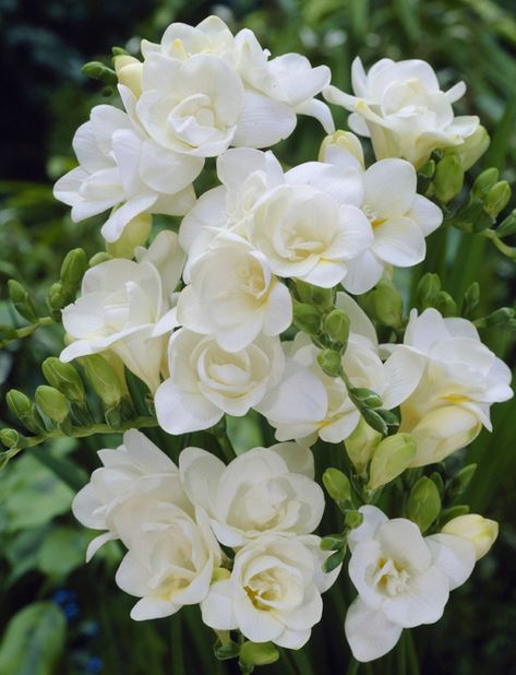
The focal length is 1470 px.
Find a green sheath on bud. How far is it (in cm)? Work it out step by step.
Location: (423, 504)
Edge pixels: (421, 531), (426, 476)
Apparent span = √((426 − 421)² + (531 − 476)²) = 55 px
Physical span ≈ 2.1 cm
Depth = focal length × physical span / apparent span = 1470 × 2.1 / 55 = 56.1 cm
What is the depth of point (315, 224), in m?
0.524
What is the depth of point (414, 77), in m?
0.613
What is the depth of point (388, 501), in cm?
62.3
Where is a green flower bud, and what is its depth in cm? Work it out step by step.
Location: (391, 459)
Edge pixels: (368, 488), (409, 434)
Apparent span = √((409 − 368)² + (488 − 434)²) = 68 px
Physical span ≈ 2.5 cm
Depth = focal length × physical span / apparent span = 1470 × 2.5 / 68 = 54.0 cm
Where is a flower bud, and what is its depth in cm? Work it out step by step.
Location: (475, 531)
Edge pixels: (448, 521), (495, 540)
Apparent span = √((495 − 448)² + (540 − 521)²) = 51 px
Physical span ≈ 1.9 cm
Depth = focal length × physical span / apparent span = 1470 × 1.9 / 51 = 54.8 cm
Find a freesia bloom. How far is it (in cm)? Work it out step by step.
Location: (127, 309)
Edge pixels: (69, 360), (174, 233)
Apparent span = √((174 − 69)² + (360 − 233)²) = 165 px
Physical span ≈ 6.3 cm
Depth = focal length × physical span / apparent span = 1470 × 6.3 / 165 = 56.1 cm
